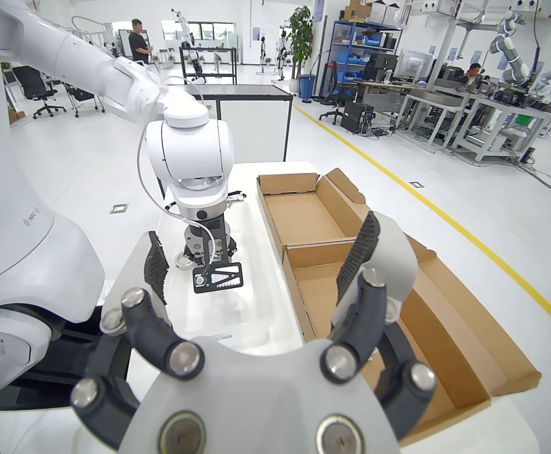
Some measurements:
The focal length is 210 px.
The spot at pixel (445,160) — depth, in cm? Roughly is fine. 283 cm from the camera.
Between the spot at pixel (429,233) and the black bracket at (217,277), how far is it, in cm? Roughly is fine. Just about 198 cm.
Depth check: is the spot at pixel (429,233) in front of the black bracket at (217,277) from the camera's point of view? No
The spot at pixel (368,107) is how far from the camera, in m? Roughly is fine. That's 3.30 m.
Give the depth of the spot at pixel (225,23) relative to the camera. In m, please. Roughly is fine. It's roughly 4.69 m from the lens.
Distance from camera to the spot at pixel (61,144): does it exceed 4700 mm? No
